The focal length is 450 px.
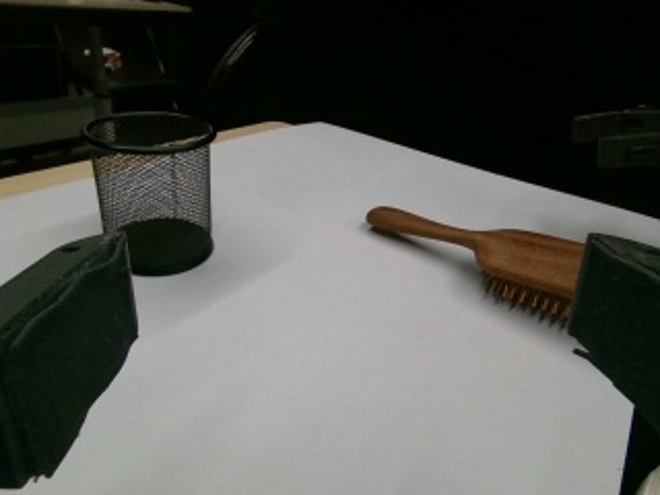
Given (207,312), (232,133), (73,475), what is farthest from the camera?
(232,133)

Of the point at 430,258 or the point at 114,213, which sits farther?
the point at 430,258

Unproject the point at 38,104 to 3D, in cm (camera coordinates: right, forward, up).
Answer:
(-108.2, 163.1, 53.1)

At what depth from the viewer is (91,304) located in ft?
0.253

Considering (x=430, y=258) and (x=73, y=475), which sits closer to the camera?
(x=73, y=475)

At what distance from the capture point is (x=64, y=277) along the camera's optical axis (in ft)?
0.238

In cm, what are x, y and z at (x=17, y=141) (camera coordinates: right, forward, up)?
(-111.9, 157.4, 38.1)

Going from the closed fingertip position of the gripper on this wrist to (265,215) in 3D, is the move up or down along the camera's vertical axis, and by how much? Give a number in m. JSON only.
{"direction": "up", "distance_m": 0.033}

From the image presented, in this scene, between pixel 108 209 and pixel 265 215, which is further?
pixel 265 215

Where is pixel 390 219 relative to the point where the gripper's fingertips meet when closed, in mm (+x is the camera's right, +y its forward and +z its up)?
(47, 297, 27)

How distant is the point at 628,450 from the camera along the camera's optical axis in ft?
0.788

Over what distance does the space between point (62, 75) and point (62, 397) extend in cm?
222.6

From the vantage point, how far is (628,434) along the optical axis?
0.251 m

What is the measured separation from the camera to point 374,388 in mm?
259

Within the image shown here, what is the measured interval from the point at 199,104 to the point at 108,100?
1.090 m

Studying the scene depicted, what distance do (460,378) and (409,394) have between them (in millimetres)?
38

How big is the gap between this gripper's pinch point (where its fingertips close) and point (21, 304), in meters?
0.072

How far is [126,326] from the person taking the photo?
90 mm

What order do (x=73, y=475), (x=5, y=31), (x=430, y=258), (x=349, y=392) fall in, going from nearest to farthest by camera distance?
1. (x=73, y=475)
2. (x=349, y=392)
3. (x=430, y=258)
4. (x=5, y=31)

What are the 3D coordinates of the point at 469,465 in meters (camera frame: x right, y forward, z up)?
(0.069, 0.222, -0.108)

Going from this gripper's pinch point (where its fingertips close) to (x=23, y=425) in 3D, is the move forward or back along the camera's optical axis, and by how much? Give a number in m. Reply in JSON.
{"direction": "back", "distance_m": 0.051}

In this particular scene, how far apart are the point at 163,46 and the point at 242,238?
84.95 inches

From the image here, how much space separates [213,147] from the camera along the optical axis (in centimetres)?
58.0

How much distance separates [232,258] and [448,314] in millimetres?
173

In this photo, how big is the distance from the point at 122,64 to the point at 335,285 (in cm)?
231.2

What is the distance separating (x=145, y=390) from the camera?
238mm

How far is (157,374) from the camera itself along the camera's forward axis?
249 mm
